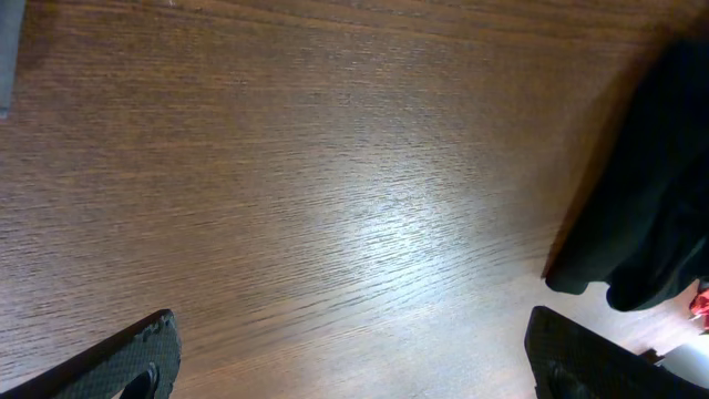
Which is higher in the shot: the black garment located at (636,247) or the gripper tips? The black garment located at (636,247)
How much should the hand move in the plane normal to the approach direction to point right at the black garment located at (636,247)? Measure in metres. Right: 0.228 m, down: 0.089 m
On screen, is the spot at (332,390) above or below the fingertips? Below
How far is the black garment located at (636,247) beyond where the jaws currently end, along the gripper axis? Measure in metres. Approximately 0.171 m
